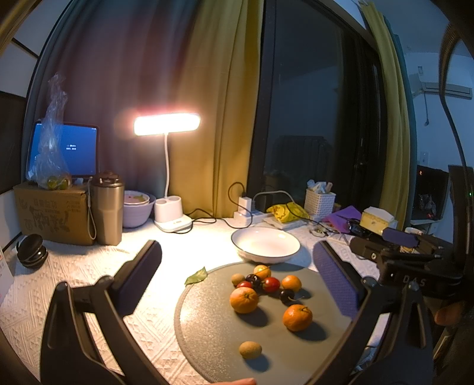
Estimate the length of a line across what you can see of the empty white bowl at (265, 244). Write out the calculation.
Real span ≈ 17.2 cm
Opposite edges: (231, 240), (299, 250)
Span in the image = sqrt((299 - 231)^2 + (250 - 240)^2) = 69 px
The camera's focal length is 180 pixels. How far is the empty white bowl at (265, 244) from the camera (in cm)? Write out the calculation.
Distance = focal length * real span / span in the image = 180 * 17.2 / 69 = 44.9 cm
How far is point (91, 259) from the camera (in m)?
0.27
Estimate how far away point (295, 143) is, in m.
0.81
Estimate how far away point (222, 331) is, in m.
0.20
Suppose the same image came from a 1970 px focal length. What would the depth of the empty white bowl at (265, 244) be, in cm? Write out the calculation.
Distance = focal length * real span / span in the image = 1970 * 17.2 / 69 = 491.1 cm
